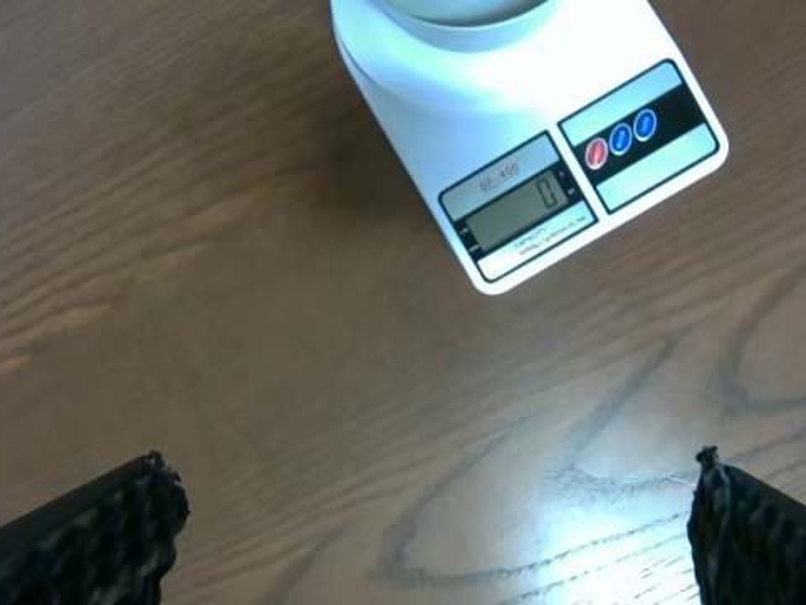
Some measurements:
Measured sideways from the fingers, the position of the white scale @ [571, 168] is 68 millimeters right.
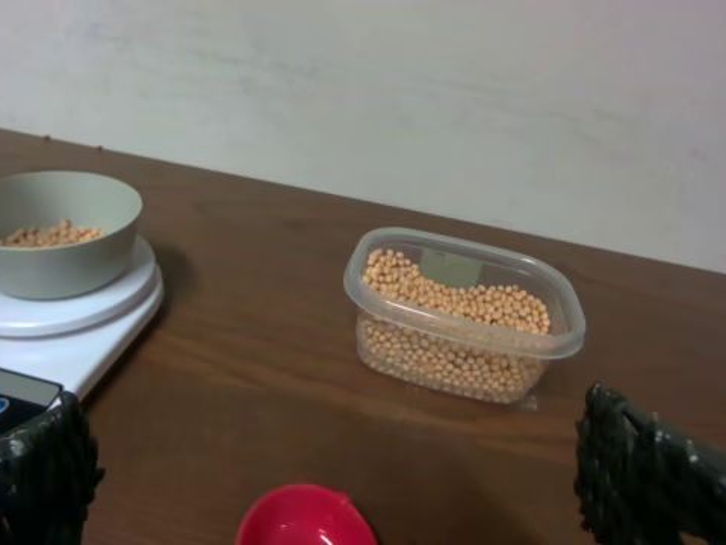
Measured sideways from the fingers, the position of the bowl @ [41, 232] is 212 millimeters left.
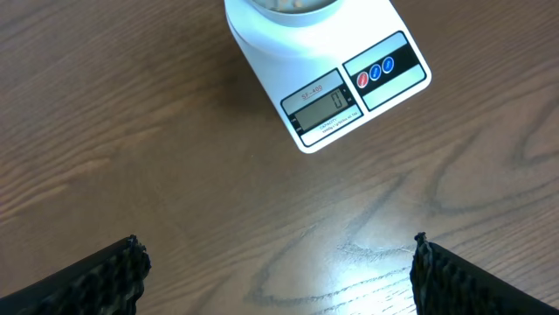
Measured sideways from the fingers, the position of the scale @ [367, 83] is 85 millimeters right.
